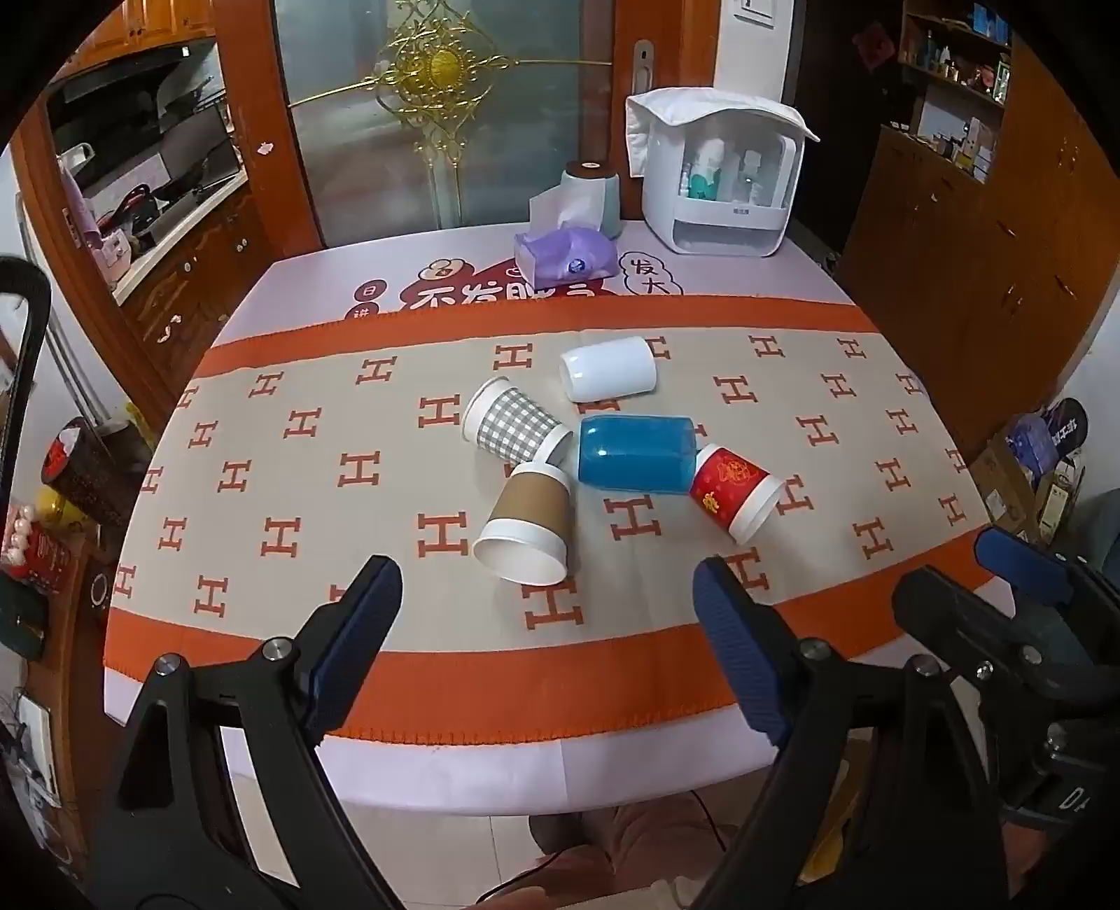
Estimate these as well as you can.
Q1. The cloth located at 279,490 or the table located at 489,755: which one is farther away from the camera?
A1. the cloth

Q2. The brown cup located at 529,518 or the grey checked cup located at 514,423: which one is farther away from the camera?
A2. the grey checked cup

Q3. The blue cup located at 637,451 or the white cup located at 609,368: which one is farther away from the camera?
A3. the white cup

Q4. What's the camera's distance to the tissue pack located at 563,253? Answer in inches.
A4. roughly 23.2 in

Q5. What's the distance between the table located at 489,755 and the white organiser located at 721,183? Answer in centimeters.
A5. roughly 83.6 cm

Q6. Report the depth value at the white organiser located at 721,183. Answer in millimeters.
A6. roughly 603 mm

